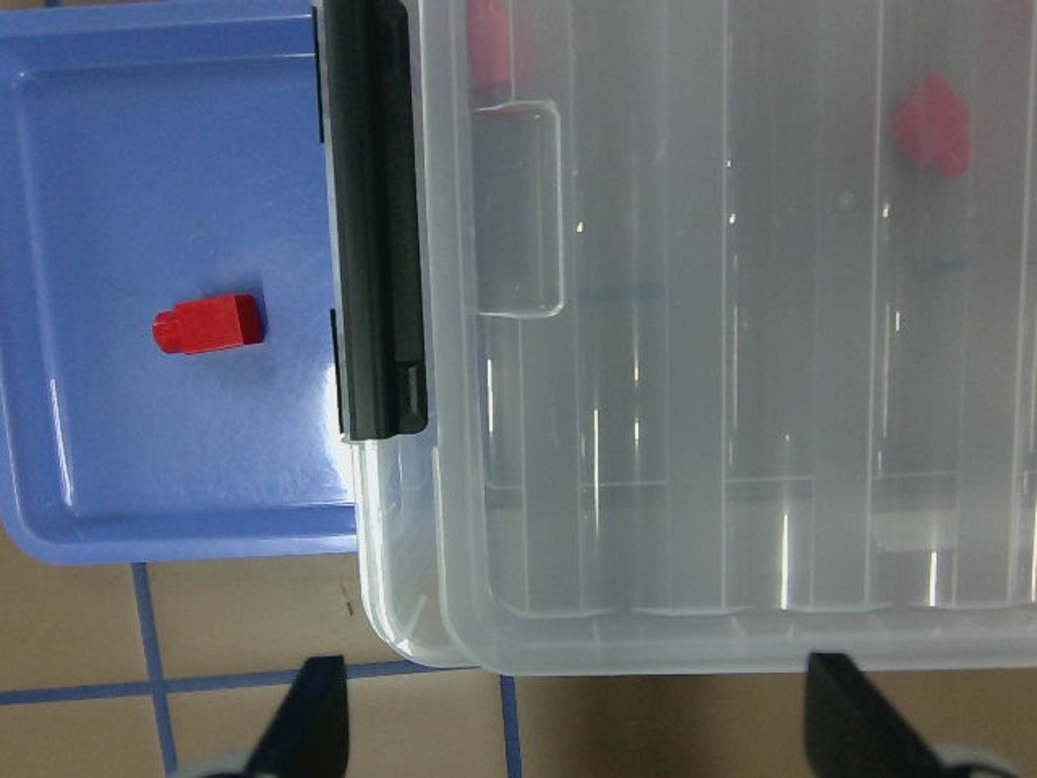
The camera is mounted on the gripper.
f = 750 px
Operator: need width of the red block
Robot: approx. 3.1 centimeters
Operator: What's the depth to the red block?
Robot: approx. 45.2 centimeters
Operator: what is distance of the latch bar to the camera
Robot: approx. 30.6 centimeters
